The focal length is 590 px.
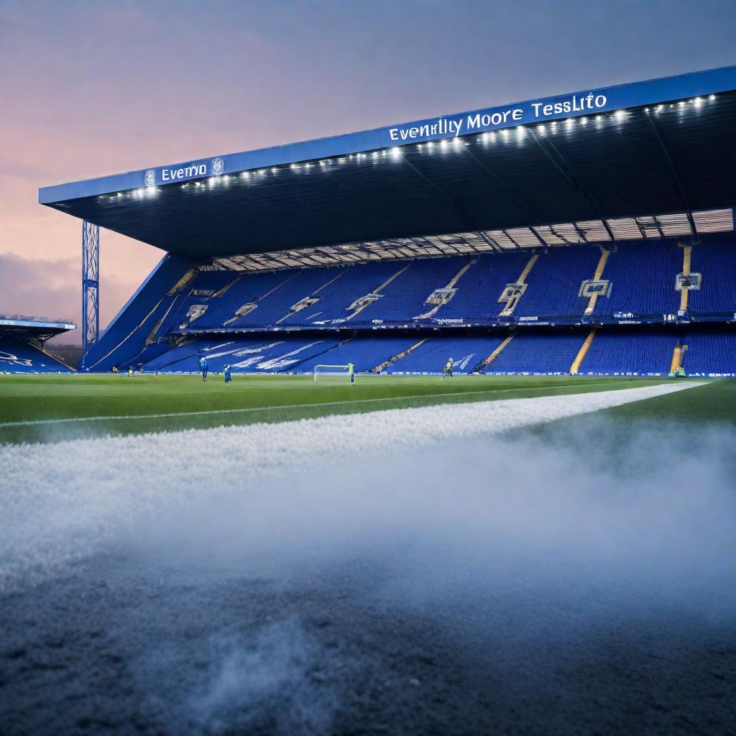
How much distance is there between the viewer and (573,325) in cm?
3681

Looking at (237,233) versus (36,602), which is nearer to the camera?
(36,602)

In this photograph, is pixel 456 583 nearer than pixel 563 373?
Yes

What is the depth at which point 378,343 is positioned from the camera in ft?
132

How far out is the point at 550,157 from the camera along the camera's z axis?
2798cm

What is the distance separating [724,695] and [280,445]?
3490 mm

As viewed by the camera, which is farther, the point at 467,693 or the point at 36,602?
the point at 36,602

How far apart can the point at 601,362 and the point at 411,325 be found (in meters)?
12.1

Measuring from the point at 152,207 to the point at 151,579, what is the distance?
3908 cm

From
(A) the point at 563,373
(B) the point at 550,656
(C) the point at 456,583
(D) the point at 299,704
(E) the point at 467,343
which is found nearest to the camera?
(D) the point at 299,704

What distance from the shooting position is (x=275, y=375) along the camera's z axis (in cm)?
3106

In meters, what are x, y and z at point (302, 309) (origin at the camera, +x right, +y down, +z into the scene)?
(-4.84, -4.36, 43.66)

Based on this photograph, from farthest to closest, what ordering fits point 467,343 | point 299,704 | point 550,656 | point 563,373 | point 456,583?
point 467,343, point 563,373, point 456,583, point 550,656, point 299,704

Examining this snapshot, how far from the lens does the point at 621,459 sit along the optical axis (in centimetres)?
388

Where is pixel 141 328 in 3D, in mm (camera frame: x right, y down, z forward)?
(-18031, -3125, 46812)

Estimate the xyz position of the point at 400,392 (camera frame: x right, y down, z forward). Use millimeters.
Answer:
(695, 527, 12469)

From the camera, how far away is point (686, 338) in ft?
109

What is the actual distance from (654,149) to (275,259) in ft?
99.4

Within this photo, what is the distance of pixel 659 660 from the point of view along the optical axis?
45.2 inches

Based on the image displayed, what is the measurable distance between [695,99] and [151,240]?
3635 centimetres

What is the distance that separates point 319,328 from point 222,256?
41.4 feet

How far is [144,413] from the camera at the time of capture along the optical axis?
6926 mm

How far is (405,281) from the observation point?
142ft
